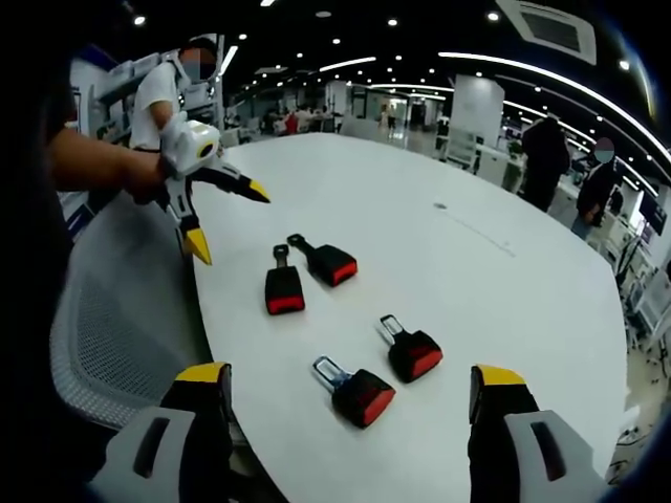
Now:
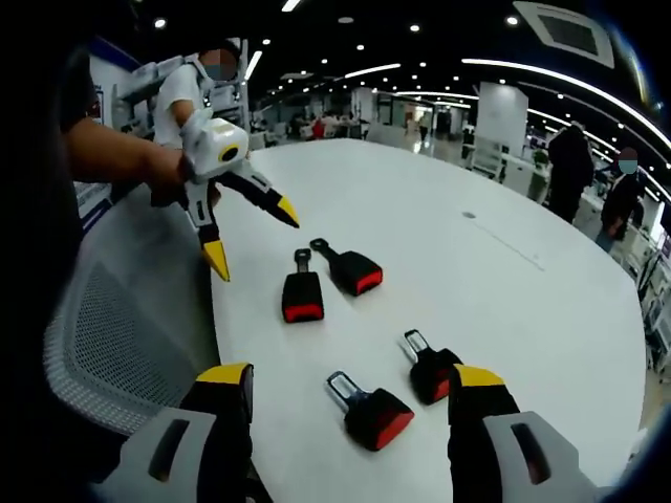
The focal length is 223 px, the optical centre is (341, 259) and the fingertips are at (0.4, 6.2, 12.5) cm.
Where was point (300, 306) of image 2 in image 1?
[282, 298]
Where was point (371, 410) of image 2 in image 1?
[355, 390]
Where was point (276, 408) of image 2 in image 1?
[265, 393]
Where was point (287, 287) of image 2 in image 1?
[269, 281]
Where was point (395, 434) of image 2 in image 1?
[380, 411]
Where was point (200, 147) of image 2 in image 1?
[180, 147]
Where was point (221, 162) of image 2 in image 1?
[198, 159]
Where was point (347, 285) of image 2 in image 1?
[324, 277]
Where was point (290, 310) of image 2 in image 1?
[274, 303]
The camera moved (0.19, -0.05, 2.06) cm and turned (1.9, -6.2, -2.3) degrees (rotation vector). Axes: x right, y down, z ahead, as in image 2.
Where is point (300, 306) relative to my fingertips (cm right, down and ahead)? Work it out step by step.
In image 1: (282, 298)
Lens distortion: small
With the camera's turn undone = (282, 298) rotated by (-1.9, 6.2, 2.3) degrees = (305, 303)
Parallax in x = 305 − 300 = 5 px, too small to triangulate
Estimated depth ≈ 25.6 cm
Right of the camera ≈ -4.9 cm
Down from the camera ≈ 5.5 cm
Offset = (right, down, depth) − fingertips = (-4.9, 5.5, 25.6) − (0.4, 6.2, 12.5) = (-5.3, -0.7, 13.1) cm
Would closing now pinch that exact spot? no
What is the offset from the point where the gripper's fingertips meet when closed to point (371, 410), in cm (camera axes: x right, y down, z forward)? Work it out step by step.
In image 1: (355, 390)
Lens distortion: too large to triangulate
Estimated depth ≈ 16.1 cm
Right of the camera ≈ 2.6 cm
Down from the camera ≈ 13.2 cm
Offset = (right, down, depth) − fingertips = (2.6, 13.2, 16.1) − (0.4, 6.2, 12.5) = (2.2, 7.0, 3.6) cm
Would closing now pinch that exact spot? no
